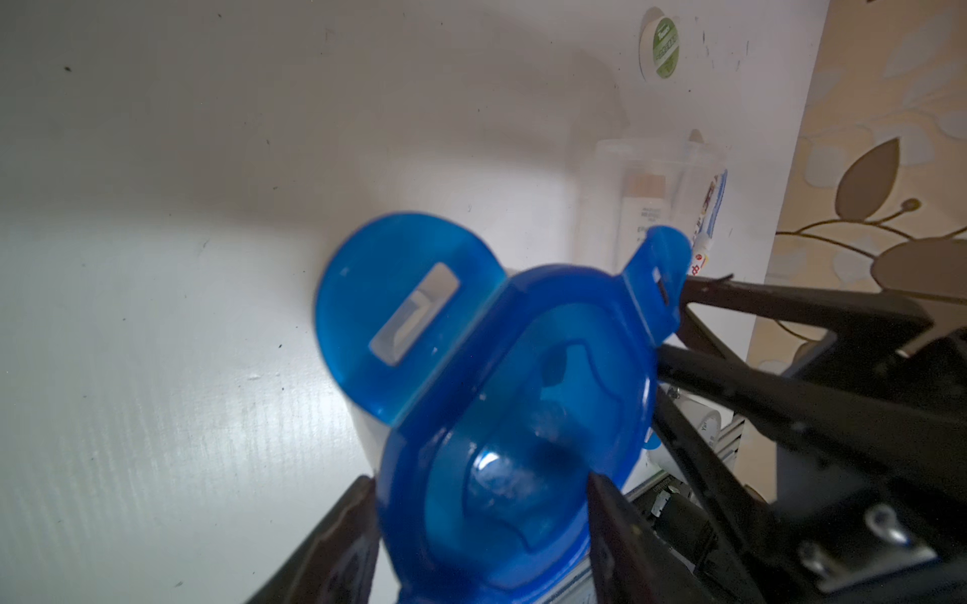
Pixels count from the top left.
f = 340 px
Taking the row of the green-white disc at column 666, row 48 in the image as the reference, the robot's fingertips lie below it.
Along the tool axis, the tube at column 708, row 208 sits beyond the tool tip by 13.0 inches.
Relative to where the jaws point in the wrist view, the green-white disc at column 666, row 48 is 5.5 inches up.
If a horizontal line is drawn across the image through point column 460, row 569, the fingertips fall above it.
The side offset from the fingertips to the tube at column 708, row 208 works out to 10.3 inches to the right.
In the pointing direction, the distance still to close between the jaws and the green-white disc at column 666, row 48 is 11.4 inches.
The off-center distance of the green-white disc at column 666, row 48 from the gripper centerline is 6.3 inches to the right.
